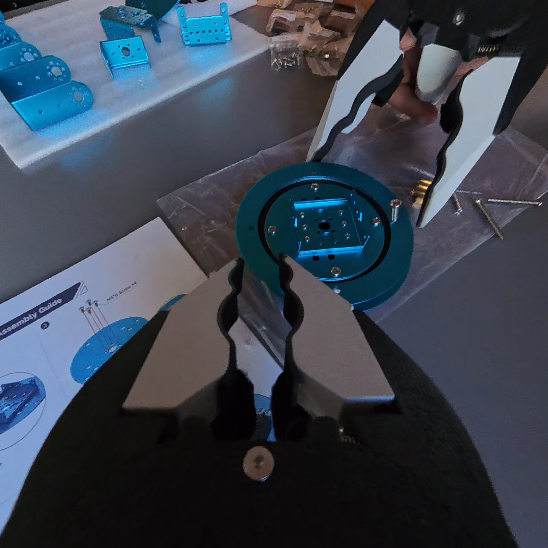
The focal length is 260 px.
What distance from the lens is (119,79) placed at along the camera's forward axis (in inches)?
11.19

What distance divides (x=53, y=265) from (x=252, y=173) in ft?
0.559

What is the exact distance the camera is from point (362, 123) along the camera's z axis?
26.4 centimetres

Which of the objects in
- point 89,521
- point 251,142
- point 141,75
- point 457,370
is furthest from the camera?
point 141,75

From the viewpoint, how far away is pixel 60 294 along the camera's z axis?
0.560 feet

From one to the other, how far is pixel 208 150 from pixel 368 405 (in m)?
0.245

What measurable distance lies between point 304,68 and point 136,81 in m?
0.187

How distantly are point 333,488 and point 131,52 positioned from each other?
408 millimetres

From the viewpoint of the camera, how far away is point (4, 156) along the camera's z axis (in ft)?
0.760

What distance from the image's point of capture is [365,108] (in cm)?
22.3

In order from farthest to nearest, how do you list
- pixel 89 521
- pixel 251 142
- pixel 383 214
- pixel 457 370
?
pixel 251 142 → pixel 383 214 → pixel 457 370 → pixel 89 521

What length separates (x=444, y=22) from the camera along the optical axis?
16.5cm

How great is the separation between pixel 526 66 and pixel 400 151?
3.66 inches

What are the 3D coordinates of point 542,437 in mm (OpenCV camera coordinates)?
(144, 89, 142)

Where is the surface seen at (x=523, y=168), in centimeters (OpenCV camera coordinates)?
(21.7, -9.1, 23.8)

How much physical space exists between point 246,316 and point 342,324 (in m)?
0.090

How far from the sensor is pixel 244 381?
0.488 feet

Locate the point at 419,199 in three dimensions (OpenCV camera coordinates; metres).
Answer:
(0.117, -0.059, 0.216)

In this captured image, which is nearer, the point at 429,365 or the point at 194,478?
the point at 194,478

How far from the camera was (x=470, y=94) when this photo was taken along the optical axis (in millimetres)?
168

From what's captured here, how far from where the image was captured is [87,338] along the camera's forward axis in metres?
0.158

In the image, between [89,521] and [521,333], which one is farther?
[521,333]
